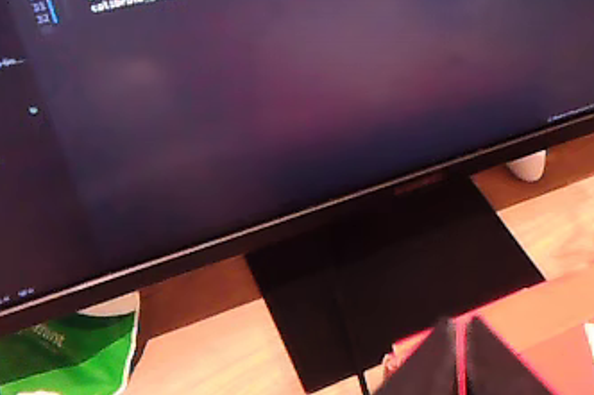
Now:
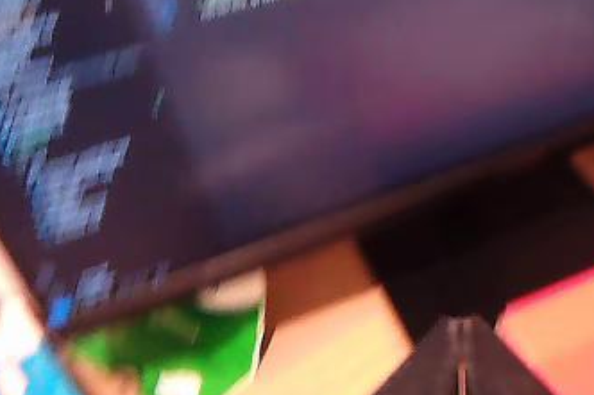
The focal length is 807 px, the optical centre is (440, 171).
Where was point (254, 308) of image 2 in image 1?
[127, 323]
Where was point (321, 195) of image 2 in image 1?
[209, 210]
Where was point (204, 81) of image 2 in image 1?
[88, 90]
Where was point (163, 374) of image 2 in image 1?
[22, 390]
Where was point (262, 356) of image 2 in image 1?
[131, 373]
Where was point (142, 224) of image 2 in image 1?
[8, 237]
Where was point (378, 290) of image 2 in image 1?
[260, 303]
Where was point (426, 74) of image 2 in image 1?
[329, 92]
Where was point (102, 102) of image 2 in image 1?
out of view
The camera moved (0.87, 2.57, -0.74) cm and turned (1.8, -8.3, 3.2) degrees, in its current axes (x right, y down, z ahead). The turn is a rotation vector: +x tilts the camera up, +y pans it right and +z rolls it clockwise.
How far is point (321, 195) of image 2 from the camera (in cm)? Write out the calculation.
Same point in image 1: (209, 210)
Lens distortion: small
Corrected for the turn = (209, 210) rotated by (-1.8, 8.3, -3.2) degrees = (334, 243)
Parallax in y = 243 - 195 = 48 px
Pixels from centre = 243 - 171 = 72 px
Depth = (focal length * move down - pixels from centre * move ahead) / parallax = (807 * 2.57 - 72 * (-0.74)) / 48 = (2073.99 - (-53.28)) / 48 = 2127.27 / 48 = 44.3 cm
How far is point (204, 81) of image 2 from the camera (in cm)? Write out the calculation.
Same point in image 1: (88, 90)
Lens distortion: small
Corrected for the turn = (88, 90) rotated by (-1.8, 8.3, -3.2) degrees = (217, 135)
Parallax in y = 135 - 81 = 54 px
Pixels from centre = 135 - 171 = -36 px
Depth = (focal length * move down - pixels from centre * move ahead) / parallax = (807 * 2.57 - (-36) * (-0.74)) / 54 = (2073.99 - 26.64) / 54 = 2047.35 / 54 = 37.9 cm
